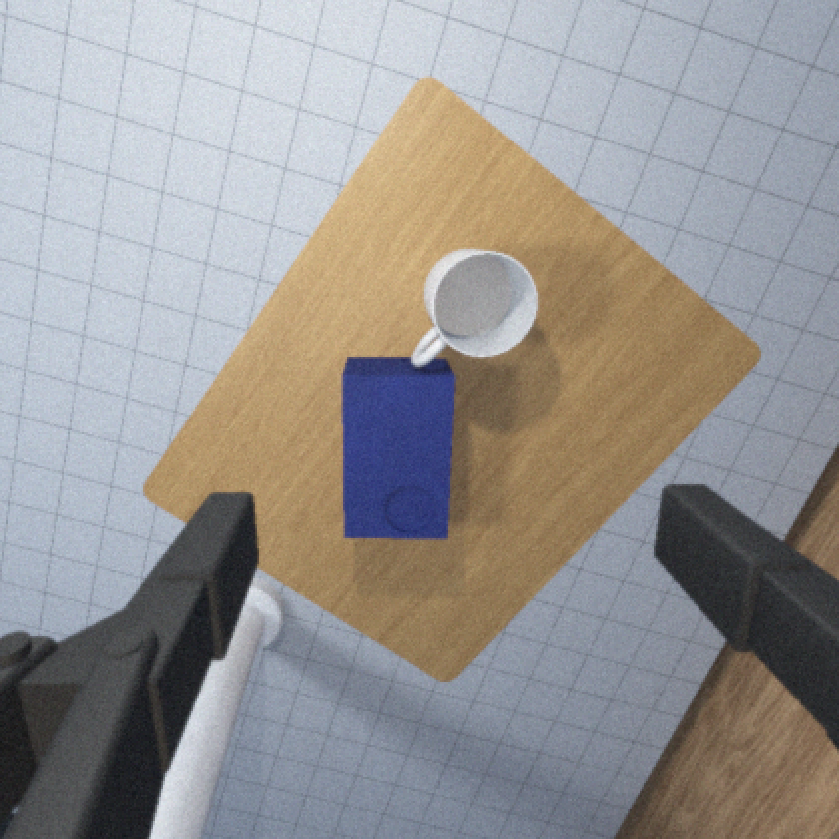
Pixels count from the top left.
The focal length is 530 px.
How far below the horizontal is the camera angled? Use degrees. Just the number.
70

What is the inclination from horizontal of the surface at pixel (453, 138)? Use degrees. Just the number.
0

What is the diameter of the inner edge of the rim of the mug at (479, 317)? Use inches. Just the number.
3.3

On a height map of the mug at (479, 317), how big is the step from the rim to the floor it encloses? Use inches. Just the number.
3.3

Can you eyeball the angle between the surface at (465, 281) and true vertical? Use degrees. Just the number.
90

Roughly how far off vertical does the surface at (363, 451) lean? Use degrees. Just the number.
90

